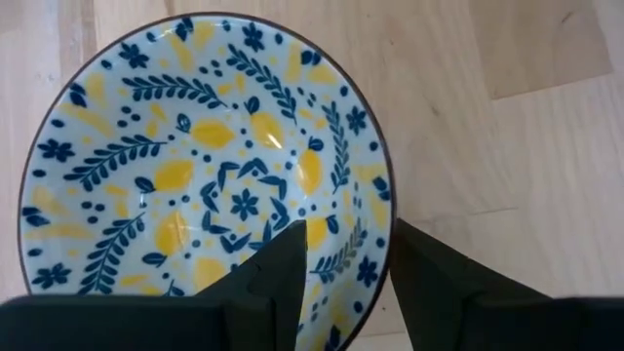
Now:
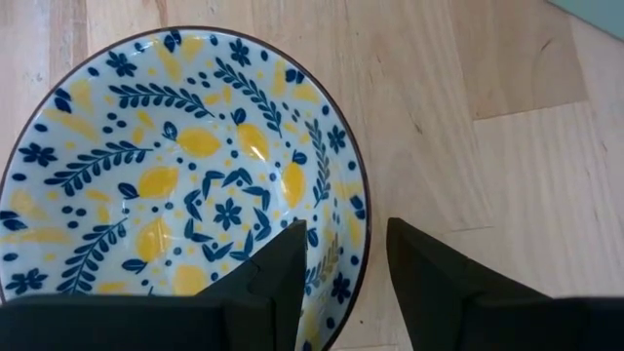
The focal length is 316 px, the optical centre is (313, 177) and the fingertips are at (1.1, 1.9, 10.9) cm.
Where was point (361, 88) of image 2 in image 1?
[374, 71]
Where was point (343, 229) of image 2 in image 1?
[365, 212]
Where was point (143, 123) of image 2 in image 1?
[157, 116]
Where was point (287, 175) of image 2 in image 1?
[303, 162]
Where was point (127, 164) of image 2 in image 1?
[142, 158]
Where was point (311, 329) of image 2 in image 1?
[338, 314]
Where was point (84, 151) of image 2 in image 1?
[100, 146]
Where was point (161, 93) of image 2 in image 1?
[174, 84]
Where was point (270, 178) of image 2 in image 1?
[286, 167]
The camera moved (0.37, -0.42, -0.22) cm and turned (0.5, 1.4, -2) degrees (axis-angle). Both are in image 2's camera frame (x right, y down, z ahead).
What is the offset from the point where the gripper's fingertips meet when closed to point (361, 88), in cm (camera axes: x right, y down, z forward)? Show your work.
Match in image 1: (374, 71)
Lens distortion: small
Without the rotation = (374, 71) rotated by (-0.5, -1.4, 2) degrees = (369, 77)
Parallax in y = 77 − 88 = -11 px
Pixels from centre = 77 − 177 = -100 px
Depth = (focal length × move down − pixels from centre × move ahead) ÷ parallax = (316 × (-0.42) − (-100) × (-0.22)) ÷ (-11) = (-132.72 − 22) ÷ (-11) = -154.72 ÷ (-11) = 14.1 cm
Right of the camera = (x − centre x) × depth ÷ focal length = (361 − 313) × 14.1 ÷ 316 = 2.1 cm
Down from the camera = (y − centre y) × depth ÷ focal length = (88 − 177) × 14.1 ÷ 316 = -4.0 cm
From the fingertips = (right, down, depth) − fingertips = (2.1, -4.0, 14.1) − (1.1, 1.9, 10.9) = (1.0, -5.9, 3.2) cm
Would the fingertips close on that exact spot? no
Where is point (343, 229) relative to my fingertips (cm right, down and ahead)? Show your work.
Match in image 1: (365, 212)
Lens distortion: small
Without the rotation = (365, 212) rotated by (-0.5, -1.4, 2) degrees = (356, 216)
Parallax in x = 356 − 343 = 13 px
Pixels from centre = 356 − 313 = 43 px
Depth = (focal length × move right − pixels from centre × move ahead) ÷ parallax = (316 × 0.37 − 43 × (-0.22)) ÷ 13 = (116.92 − (-9.46)) ÷ 13 = 126.38 ÷ 13 = 9.7 cm
Right of the camera = (x − centre x) × depth ÷ focal length = (343 − 313) × 9.7 ÷ 316 = 0.9 cm
Down from the camera = (y − centre y) × depth ÷ focal length = (229 − 177) × 9.7 ÷ 316 = 1.6 cm
From the fingertips = (right, down, depth) − fingertips = (0.9, 1.6, 9.7) − (1.1, 1.9, 10.9) = (-0.2, -0.3, -1.2) cm
Would the fingertips close on that exact spot? yes
